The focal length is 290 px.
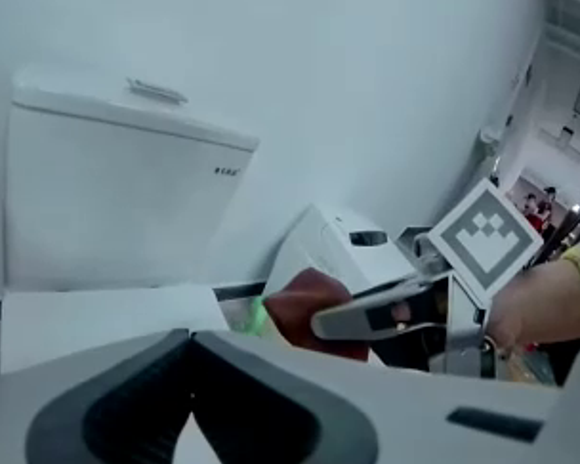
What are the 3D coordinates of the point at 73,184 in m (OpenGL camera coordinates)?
(-0.260, 0.055, -0.280)

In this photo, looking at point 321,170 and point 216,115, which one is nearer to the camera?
point 216,115

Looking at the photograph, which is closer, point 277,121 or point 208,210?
point 208,210

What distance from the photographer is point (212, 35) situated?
1.520 ft

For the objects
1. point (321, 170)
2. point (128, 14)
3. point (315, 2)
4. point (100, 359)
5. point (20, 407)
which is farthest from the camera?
point (321, 170)

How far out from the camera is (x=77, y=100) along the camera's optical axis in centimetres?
22.4

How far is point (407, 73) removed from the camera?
95.1cm

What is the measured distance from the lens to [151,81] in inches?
17.41

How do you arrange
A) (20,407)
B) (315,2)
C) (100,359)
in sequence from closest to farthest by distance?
(20,407) < (100,359) < (315,2)

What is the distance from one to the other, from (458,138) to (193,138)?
5.931 ft

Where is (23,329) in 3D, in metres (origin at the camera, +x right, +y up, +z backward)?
(-0.323, -0.140, -0.258)

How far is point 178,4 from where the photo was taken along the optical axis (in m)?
0.386

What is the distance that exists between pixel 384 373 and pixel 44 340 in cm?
39.2

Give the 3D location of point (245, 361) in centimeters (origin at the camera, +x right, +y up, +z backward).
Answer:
(-1.2, -4.1, -8.7)

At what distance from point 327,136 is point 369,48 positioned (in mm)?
284

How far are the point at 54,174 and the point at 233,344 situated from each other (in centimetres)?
31.7

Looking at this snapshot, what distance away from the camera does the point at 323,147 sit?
0.891m

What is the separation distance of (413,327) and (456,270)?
56 millimetres

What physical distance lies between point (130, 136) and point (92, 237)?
6.54 inches

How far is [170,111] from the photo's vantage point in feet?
1.040

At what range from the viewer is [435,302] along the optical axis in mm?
226

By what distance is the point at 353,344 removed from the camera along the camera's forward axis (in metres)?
0.263
